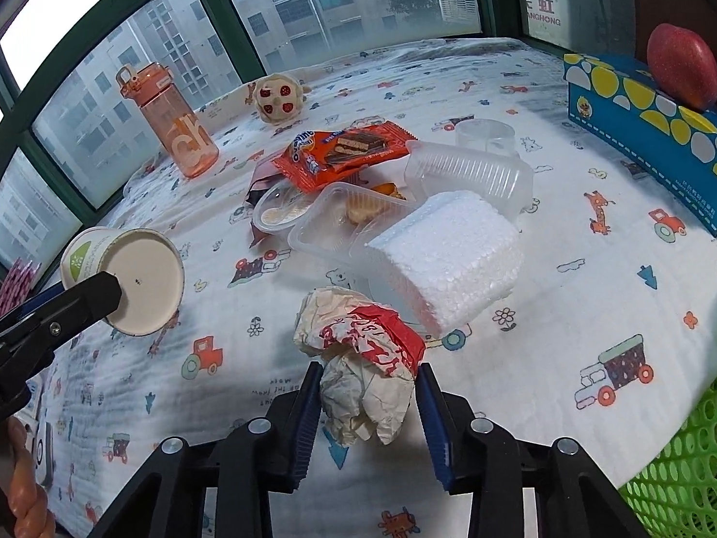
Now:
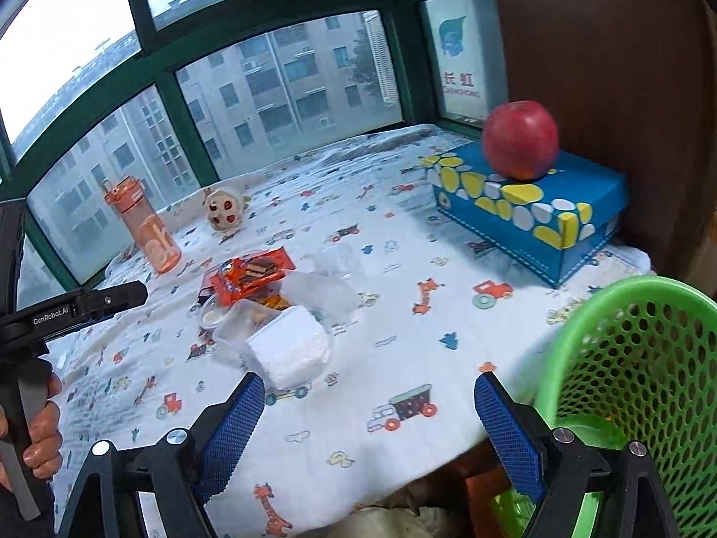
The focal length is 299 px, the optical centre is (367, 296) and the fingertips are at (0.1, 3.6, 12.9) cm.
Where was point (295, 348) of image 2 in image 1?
[481, 261]
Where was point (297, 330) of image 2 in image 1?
[477, 229]
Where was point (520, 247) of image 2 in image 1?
[685, 180]
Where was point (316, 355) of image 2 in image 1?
[507, 277]
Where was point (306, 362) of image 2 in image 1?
[493, 289]
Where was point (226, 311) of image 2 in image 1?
[309, 201]
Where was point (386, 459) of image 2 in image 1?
[605, 451]
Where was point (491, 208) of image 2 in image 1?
[663, 126]
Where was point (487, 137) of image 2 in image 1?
[655, 50]
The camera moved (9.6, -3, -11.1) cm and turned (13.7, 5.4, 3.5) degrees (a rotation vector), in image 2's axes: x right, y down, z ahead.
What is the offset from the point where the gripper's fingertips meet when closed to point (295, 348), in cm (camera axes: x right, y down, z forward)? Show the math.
Same point in image 1: (481, 261)
Lens distortion: small
Corrected for the turn = (481, 261) rotated by (-13.7, -5.4, -3.5) degrees = (449, 327)
Disparity in x = 449 - 295 = 154 px
Pixels from centre = 449 - 367 = 82 px
Depth = (focal length * move right - pixels from centre * move ahead) / disparity = (299 * 9.6 - 82 * (-11.1)) / 154 = (2870.4 - (-910.2)) / 154 = 3780.6 / 154 = 24.5 cm
Right of the camera ~ -6.1 cm
Down from the camera ~ 4.4 cm
From the fingertips = (right, down, depth) - fingertips = (-6.1, 4.4, 24.5) - (0.1, 3.6, 12.9) = (-6.2, 0.8, 11.6) cm
Would the fingertips close on that exact spot? no
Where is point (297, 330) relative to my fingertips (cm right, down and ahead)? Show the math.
Same point in image 1: (477, 229)
Lens distortion: small
Corrected for the turn = (477, 229) rotated by (-13.7, -5.4, -3.5) degrees = (442, 297)
Disparity in x = 442 - 297 = 145 px
Pixels from centre = 442 - 367 = 75 px
Depth = (focal length * move right - pixels from centre * move ahead) / disparity = (299 * 9.6 - 75 * (-11.1)) / 145 = (2870.4 - (-832.5)) / 145 = 3702.9 / 145 = 25.5 cm
Right of the camera ~ -6.1 cm
Down from the camera ~ 3.0 cm
From the fingertips = (right, down, depth) - fingertips = (-6.1, 3.0, 25.5) - (0.1, 3.6, 12.9) = (-6.2, -0.6, 12.6) cm
Would the fingertips close on that exact spot? no
